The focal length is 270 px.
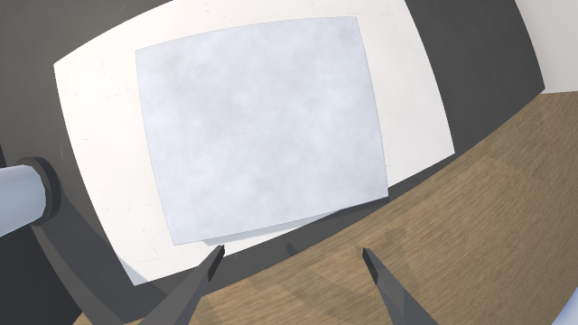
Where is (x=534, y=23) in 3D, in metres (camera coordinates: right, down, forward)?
(0.510, -0.290, 0.329)

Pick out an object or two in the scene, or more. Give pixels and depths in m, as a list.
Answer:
- box (260, 125): 0.228 m

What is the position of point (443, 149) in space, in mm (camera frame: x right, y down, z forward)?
(215, -18, 326)

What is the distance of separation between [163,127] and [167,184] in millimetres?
50

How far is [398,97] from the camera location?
1.007ft

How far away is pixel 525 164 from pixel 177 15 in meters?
2.40

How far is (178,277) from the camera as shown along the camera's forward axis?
0.28m

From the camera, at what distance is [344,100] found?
239mm

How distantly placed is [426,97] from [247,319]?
4.541 feet

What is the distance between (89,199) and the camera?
0.26 meters

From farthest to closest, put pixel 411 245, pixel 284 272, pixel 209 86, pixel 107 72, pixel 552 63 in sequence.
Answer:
pixel 411 245 → pixel 284 272 → pixel 552 63 → pixel 107 72 → pixel 209 86

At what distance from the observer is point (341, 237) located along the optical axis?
51.01 inches

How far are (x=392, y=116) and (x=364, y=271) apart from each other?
125.7 cm

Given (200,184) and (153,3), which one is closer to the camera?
(200,184)

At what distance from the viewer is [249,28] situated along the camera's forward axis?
0.22 m

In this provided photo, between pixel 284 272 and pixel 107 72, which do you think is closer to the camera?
pixel 107 72

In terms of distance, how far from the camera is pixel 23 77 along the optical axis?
8.66 inches

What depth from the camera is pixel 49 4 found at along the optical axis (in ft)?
0.71
